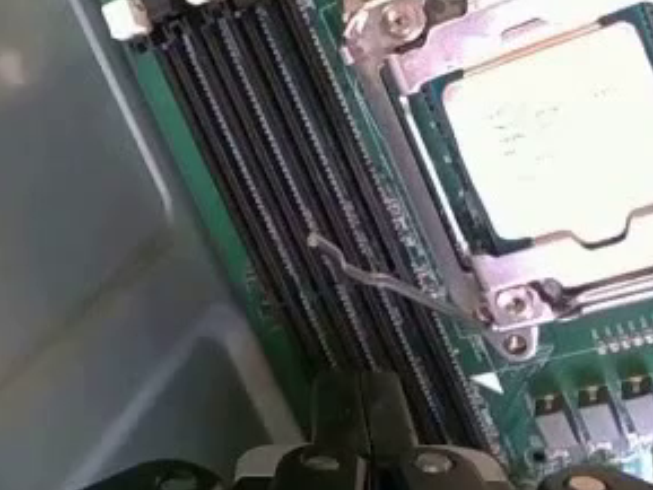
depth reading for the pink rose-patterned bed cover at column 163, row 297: no pink rose-patterned bed cover in this image
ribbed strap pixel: can't see any ribbed strap
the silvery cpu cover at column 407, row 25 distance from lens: 18.5 cm
